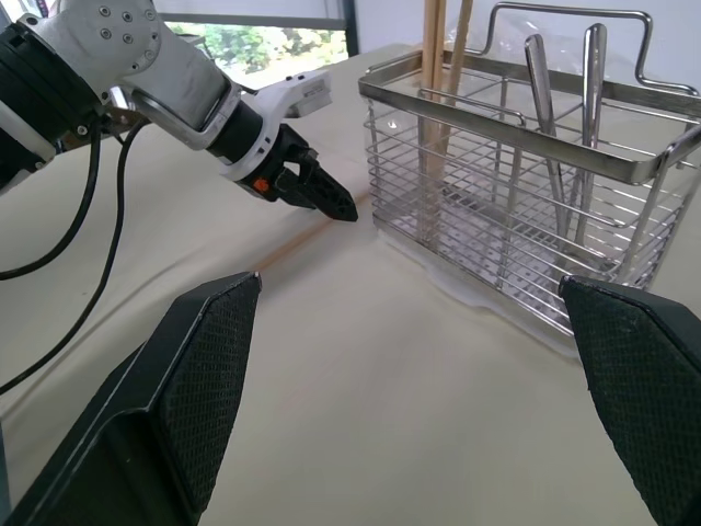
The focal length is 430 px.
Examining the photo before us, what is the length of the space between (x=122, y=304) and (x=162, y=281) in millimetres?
38

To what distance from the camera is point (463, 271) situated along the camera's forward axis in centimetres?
32.6

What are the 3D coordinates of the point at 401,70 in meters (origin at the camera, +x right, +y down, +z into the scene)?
(0.042, -0.141, 0.316)

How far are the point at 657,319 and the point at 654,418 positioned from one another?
0.63 inches

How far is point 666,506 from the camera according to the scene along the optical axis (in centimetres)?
6.6

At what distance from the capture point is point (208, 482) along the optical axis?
70mm

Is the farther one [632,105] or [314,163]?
[314,163]

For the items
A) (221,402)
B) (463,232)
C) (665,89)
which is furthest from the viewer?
(463,232)

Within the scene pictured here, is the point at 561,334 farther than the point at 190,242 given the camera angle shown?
No

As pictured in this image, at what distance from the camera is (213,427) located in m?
0.07

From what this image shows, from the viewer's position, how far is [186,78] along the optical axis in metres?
0.28

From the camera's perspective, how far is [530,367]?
10.68 inches

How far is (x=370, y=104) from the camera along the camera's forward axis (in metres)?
0.32

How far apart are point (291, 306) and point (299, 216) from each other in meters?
0.12

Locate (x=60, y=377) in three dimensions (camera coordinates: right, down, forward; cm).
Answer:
(-20.7, 8.4, 31.4)

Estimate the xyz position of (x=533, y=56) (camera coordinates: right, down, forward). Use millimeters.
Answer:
(104, -113, 235)

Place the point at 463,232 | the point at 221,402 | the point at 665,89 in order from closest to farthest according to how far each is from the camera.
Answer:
1. the point at 221,402
2. the point at 665,89
3. the point at 463,232

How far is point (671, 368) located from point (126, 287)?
39.8cm

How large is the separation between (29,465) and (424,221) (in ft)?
1.03

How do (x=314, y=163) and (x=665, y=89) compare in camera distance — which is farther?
(x=314, y=163)

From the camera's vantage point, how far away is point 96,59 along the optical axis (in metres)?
0.24

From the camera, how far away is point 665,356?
0.07m

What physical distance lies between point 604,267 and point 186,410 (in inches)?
10.65
